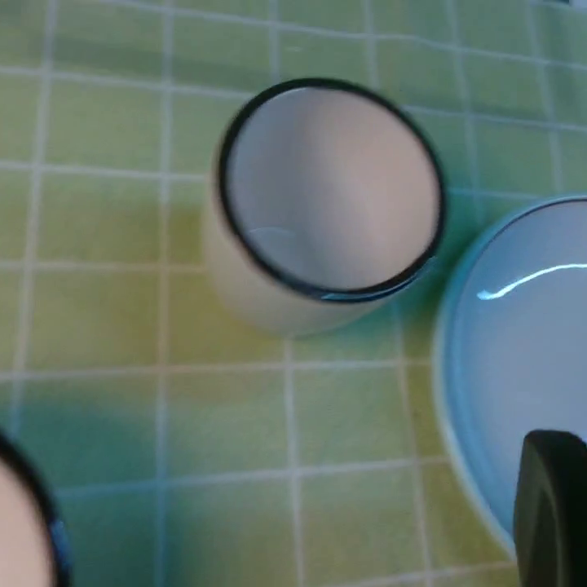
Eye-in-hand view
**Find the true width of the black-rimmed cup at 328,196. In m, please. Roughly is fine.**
It measures about 0.07 m.

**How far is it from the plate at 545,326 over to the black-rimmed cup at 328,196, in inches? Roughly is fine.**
Roughly 5 in.

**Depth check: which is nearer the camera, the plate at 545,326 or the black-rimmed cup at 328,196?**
Going with the black-rimmed cup.

